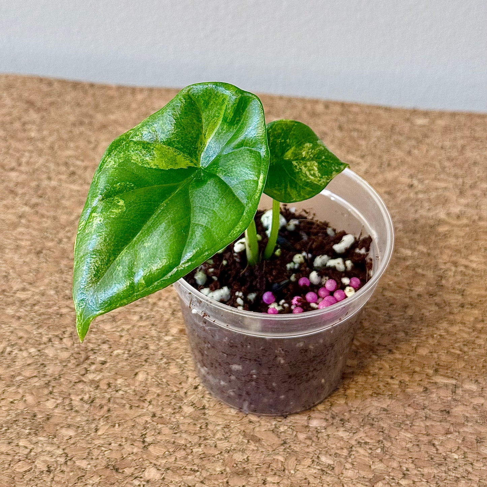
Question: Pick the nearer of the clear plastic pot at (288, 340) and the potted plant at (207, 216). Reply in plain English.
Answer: Of the clear plastic pot at (288, 340) and the potted plant at (207, 216), the shallower in depth is the potted plant.

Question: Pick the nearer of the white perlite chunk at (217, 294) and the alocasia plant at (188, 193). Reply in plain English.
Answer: Of the white perlite chunk at (217, 294) and the alocasia plant at (188, 193), the shallower in depth is the alocasia plant.

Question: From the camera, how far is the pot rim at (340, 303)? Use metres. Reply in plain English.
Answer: From where the picture was taken, the pot rim at (340, 303) is about 0.271 m away.

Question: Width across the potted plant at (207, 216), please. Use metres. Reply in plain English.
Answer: The potted plant at (207, 216) is approximately 0.090 m in width.

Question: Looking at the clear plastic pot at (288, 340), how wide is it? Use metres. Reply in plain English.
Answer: Width-wise, the clear plastic pot at (288, 340) comes in at 0.058 m.

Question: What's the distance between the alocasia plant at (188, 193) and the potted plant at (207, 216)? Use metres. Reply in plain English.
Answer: From the alocasia plant at (188, 193) to the potted plant at (207, 216) it is 0.012 m.

